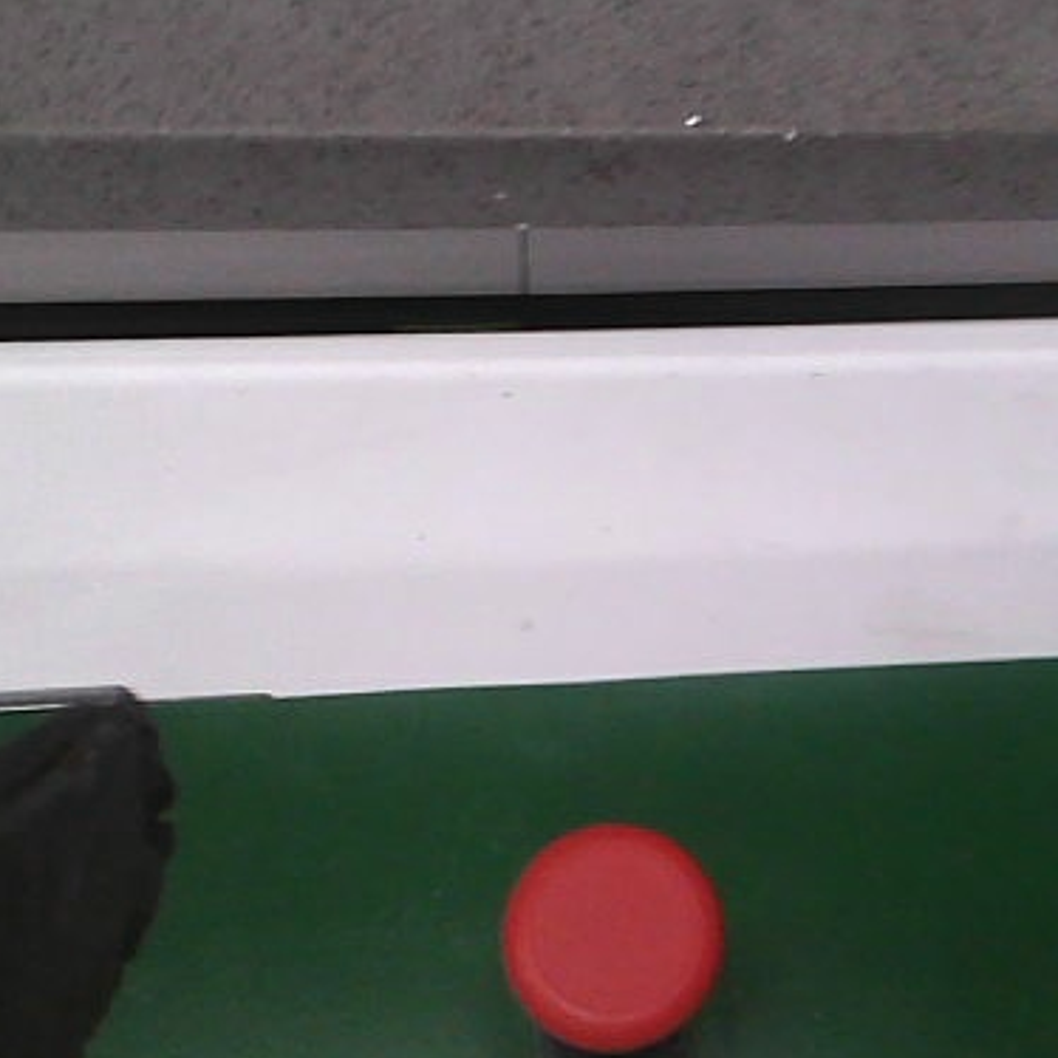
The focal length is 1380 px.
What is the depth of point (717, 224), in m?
0.446
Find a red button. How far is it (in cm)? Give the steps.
Location: (615, 926)
Opposite edges: (613, 824), (613, 1050)
Size in the image = 1050 - 824 = 226 px
Physical size: about 4.0 cm
Distance = focal length * physical size / size in the image = 1380 * 4.0 / 226 = 24.4 cm
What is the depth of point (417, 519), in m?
0.441
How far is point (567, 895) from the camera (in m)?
0.254
